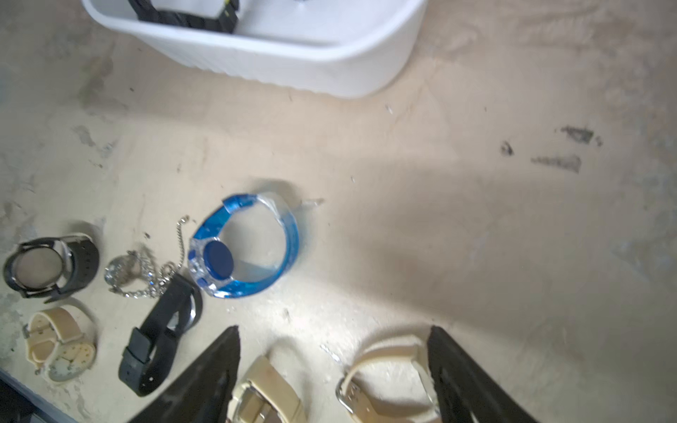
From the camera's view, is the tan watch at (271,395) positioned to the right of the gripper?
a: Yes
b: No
b
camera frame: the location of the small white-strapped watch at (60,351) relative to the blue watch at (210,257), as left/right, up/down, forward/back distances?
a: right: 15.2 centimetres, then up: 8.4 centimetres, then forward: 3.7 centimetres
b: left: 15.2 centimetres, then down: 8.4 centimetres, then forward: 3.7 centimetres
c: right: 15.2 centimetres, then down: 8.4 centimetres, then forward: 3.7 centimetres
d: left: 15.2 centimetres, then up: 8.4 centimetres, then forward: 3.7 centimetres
b
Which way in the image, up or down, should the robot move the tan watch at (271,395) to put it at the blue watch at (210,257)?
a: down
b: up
b
